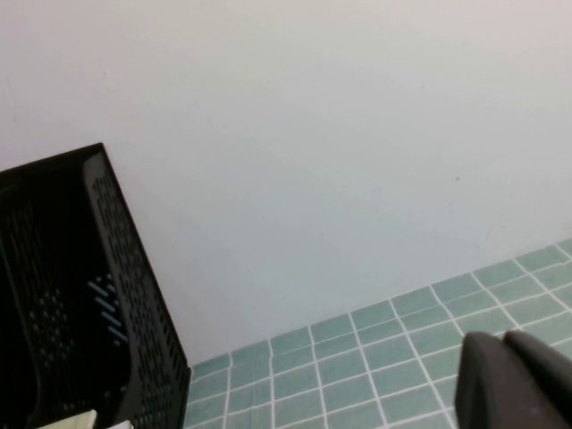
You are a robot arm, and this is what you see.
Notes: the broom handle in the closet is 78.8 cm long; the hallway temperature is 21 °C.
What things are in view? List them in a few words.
Pale wall, green tiles, black object, blurry dark shape
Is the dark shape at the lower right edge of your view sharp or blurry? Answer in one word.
Blurry
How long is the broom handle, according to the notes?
78.8 cm
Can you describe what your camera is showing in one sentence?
A plain pale wall rises above a green tiled surface, with a black object standing at the left and a blurry dark shape at the lower right.
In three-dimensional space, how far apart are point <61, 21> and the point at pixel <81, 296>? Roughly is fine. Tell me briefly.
~22 centimeters
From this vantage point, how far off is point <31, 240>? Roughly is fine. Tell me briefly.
44 centimeters.
